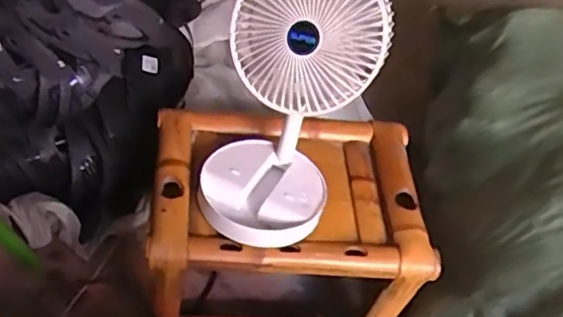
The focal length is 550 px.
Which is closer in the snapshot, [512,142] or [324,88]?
[324,88]

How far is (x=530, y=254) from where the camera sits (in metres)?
0.709

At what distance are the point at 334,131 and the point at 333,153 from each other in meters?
0.040

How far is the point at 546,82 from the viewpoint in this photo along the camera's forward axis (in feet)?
3.045

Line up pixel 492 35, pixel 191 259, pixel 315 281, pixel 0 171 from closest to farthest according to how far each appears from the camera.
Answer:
pixel 191 259
pixel 0 171
pixel 315 281
pixel 492 35

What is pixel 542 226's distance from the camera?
730mm

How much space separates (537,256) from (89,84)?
674mm

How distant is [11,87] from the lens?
791 mm

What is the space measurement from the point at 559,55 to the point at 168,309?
0.705 metres

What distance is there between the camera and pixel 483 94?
0.952m

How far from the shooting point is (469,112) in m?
0.946

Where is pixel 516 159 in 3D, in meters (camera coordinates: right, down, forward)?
(0.322, 0.006, 0.863)

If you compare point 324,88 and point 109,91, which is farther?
point 109,91

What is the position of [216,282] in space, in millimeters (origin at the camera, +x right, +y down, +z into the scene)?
(-111, 212, 923)

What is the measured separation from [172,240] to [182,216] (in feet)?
0.131

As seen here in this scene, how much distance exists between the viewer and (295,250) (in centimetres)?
70.1

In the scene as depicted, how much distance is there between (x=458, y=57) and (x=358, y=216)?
0.495 metres

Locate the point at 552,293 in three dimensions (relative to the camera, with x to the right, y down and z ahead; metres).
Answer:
(0.296, 0.154, 0.674)

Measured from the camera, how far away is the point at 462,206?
33.88 inches

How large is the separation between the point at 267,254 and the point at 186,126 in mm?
244

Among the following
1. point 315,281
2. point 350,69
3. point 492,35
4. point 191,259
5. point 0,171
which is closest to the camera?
point 350,69

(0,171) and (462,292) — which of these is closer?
(462,292)

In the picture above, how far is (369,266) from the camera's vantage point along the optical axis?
0.706 meters
